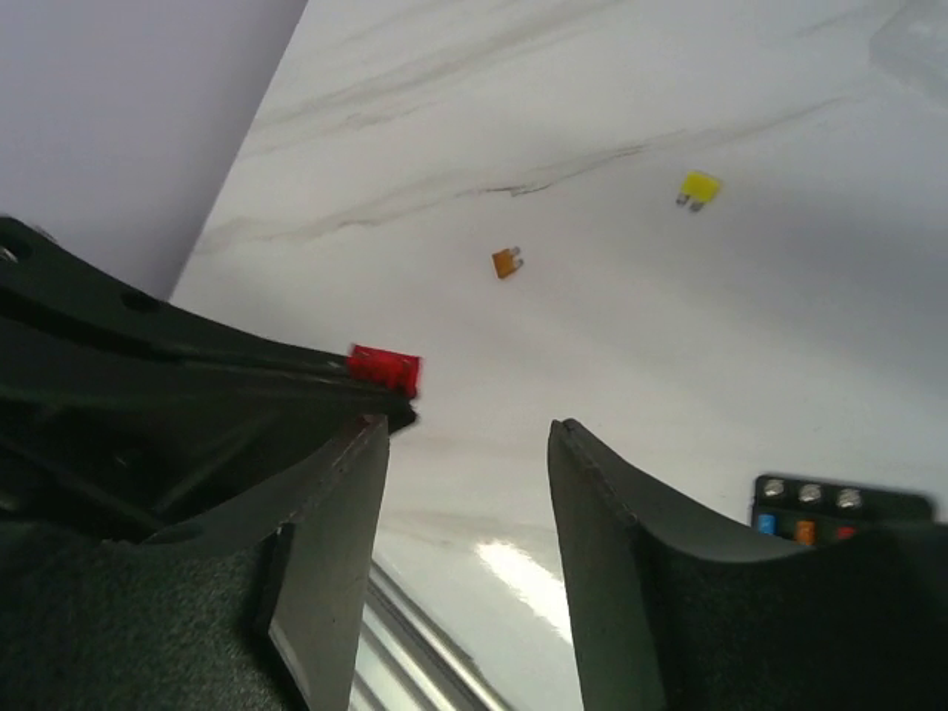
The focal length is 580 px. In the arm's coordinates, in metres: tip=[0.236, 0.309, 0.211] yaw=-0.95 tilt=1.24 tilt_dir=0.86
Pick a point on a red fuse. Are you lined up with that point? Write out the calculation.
Red fuse: pixel (396, 371)
Spot straight below the gripper: (680, 480)
Gap right in the image ≈ -0.014 m
Gap up in the image ≈ 0.016 m
Image right, in the arm's axes = (cos(yaw), sin(yaw)) = (cos(-0.95), sin(-0.95)) = (0.582, -0.813)
Image up, in the arm's axes = (-sin(yaw), cos(yaw)) = (0.813, 0.582)
Move = gap right × image right + gap up × image up = -0.014 × (0.582, -0.813) + 0.016 × (0.813, 0.582) = (0.005, 0.021) m
Goal = tip + move = (0.236, 0.309) + (0.005, 0.021) = (0.241, 0.330) m
Distance to move = √(0.005² + 0.021²) = 0.022 m
Lined up (within 0.02 m)? 0.022 ≥ 0.02, so no
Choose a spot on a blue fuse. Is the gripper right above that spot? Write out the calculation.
Blue fuse: pixel (765, 517)
Spot straight below the gripper: (680, 480)
Gap right in the image ≈ 0.043 m
Gap up in the image ≈ -0.019 m
Image right, in the arm's axes = (cos(yaw), sin(yaw)) = (cos(-0.95), sin(-0.95)) = (0.582, -0.813)
Image up, in the arm's axes = (-sin(yaw), cos(yaw)) = (0.813, 0.582)
Move = gap right × image right + gap up × image up = 0.043 × (0.582, -0.813) + (-0.019) × (0.813, 0.582) = (0.010, -0.046) m
Goal = tip + move = (0.236, 0.309) + (0.010, -0.046) = (0.246, 0.263) m
Distance to move = √(0.010² + (-0.046)²) = 0.047 m
Lined up (within 0.02 m)? 0.047 ≥ 0.02, so no
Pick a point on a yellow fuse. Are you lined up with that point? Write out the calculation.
Yellow fuse: pixel (699, 188)
Spot straight below the gripper: (680, 480)
Gap right in the image ≈ 0.028 m
Gap up in the image ≈ 0.161 m
Image right, in the arm's axes = (cos(yaw), sin(yaw)) = (cos(-0.95), sin(-0.95)) = (0.582, -0.813)
Image up, in the arm's axes = (-sin(yaw), cos(yaw)) = (0.813, 0.582)
Move = gap right × image right + gap up × image up = 0.028 × (0.582, -0.813) + 0.161 × (0.813, 0.582) = (0.147, 0.071) m
Goal = tip + move = (0.236, 0.309) + (0.147, 0.071) = (0.383, 0.380) m
Distance to move = √(0.147² + 0.071²) = 0.163 m
Lined up (within 0.02 m)? 0.163 ≥ 0.02, so no
